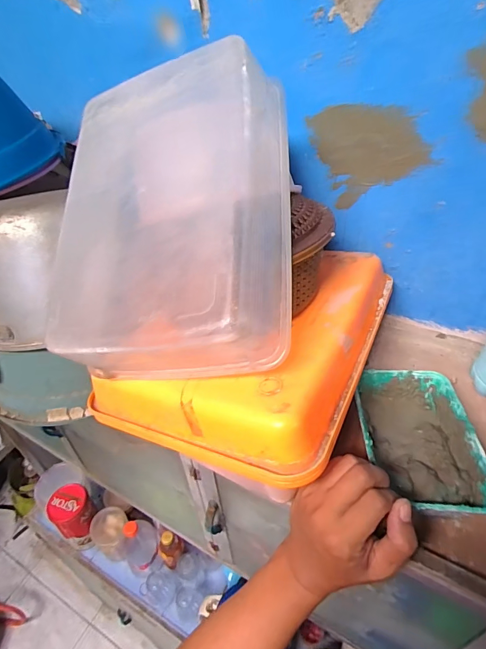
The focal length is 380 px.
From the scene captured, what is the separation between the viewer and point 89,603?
1681 millimetres

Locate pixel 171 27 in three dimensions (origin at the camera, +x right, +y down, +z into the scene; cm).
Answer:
(-9.1, -37.8, 46.3)

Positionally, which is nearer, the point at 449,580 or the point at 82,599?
the point at 449,580

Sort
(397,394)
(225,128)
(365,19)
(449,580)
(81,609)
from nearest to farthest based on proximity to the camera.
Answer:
(225,128), (449,580), (365,19), (397,394), (81,609)

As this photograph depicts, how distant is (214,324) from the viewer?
10.05 inches

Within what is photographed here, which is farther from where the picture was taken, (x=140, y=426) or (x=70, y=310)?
(x=140, y=426)

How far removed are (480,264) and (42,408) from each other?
0.570 m

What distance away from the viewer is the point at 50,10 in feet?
1.744

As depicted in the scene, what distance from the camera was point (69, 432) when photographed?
2.270 feet

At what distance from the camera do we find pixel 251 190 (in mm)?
285

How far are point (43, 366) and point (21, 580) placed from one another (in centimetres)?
187.6

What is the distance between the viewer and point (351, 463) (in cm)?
33.3

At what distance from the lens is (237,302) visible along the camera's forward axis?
257 millimetres

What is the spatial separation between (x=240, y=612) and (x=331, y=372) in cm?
23.5

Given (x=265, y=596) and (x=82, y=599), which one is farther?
(x=82, y=599)

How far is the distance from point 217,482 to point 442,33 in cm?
54.0

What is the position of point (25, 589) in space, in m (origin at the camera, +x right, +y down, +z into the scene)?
(-0.992, 1.202, 1.790)

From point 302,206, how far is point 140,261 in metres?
0.186

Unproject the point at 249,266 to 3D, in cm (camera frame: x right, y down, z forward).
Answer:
(0.5, -4.3, 27.1)

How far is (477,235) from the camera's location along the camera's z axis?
44.3 cm

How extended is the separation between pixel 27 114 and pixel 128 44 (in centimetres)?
18.2

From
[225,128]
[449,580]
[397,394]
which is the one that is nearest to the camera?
[225,128]

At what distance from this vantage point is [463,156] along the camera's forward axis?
0.402m
